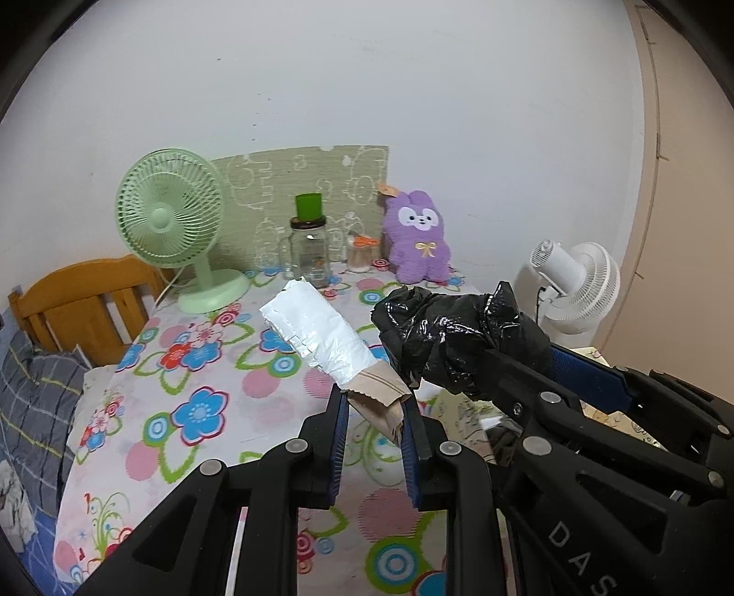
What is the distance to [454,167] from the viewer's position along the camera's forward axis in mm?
598

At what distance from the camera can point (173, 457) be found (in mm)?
237

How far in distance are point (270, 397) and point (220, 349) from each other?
14.2cm

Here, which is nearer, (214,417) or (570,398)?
(570,398)

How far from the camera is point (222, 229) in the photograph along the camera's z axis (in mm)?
580

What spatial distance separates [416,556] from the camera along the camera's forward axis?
176 millimetres

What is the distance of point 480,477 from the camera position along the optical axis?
0.061 m

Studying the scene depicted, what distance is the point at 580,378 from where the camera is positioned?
0.100m

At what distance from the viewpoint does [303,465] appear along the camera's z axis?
0.235 ft

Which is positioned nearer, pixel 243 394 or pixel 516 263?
pixel 243 394

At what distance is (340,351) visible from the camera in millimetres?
115

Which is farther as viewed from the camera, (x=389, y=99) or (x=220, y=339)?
(x=389, y=99)

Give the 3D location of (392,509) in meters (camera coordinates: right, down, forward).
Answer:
(0.020, 0.173, 0.217)

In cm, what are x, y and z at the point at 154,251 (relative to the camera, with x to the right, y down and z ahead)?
(-36.5, -11.7, 36.7)

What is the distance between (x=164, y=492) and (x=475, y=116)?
0.896 m

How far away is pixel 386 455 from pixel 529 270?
0.797 metres

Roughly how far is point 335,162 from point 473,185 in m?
0.350
